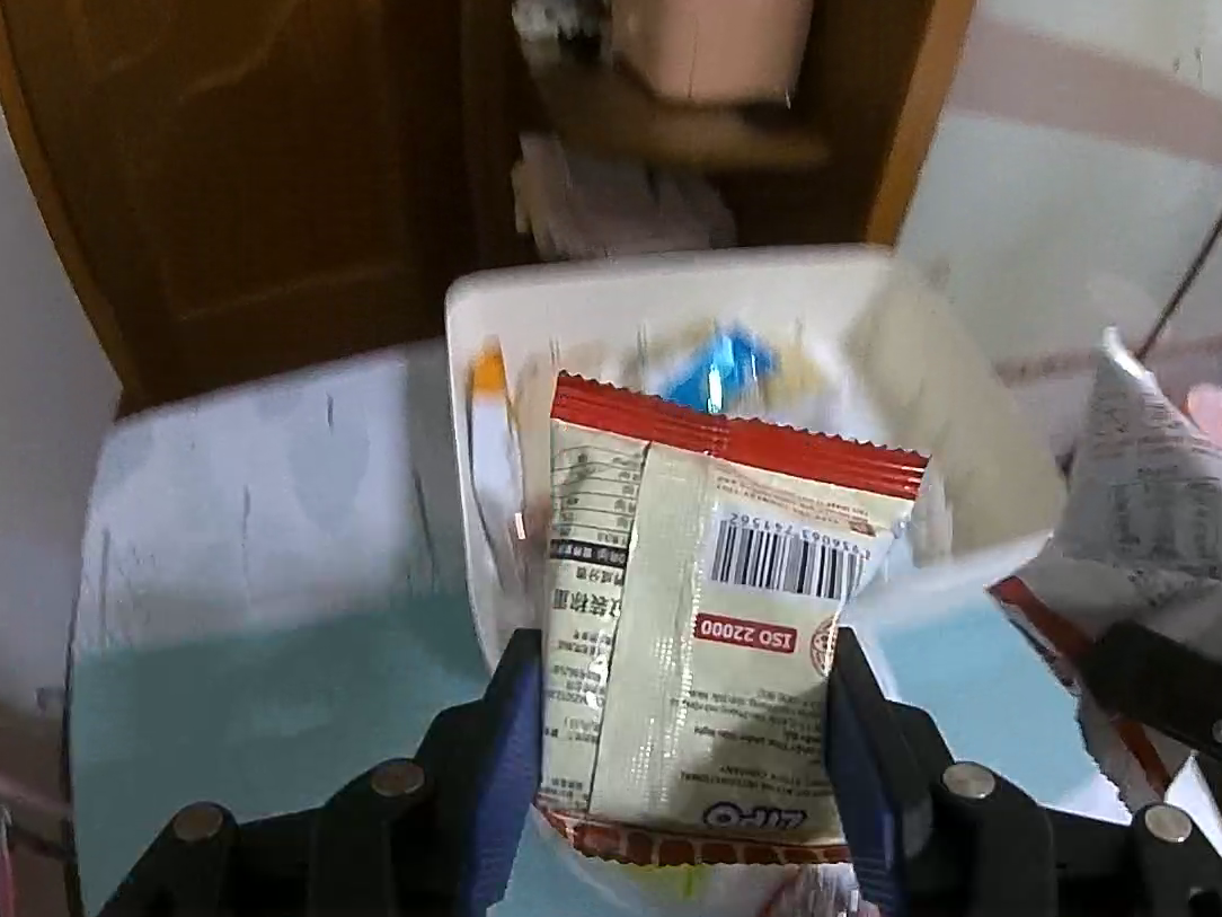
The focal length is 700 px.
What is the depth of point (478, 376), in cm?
38.8
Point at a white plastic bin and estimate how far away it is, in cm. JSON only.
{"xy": [867, 307], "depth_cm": 48.3}
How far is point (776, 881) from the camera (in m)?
0.28
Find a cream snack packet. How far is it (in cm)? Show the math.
Pixel: (710, 552)
Endpoints: (649, 828), (742, 418)
Size in the image = √((742 − 649)² + (828 − 418)²) = 420 px
True size ≈ 7.0 cm
Depth = focal length × true size / size in the image = 700 × 7.0 / 420 = 11.7 cm
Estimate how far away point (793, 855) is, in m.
0.11
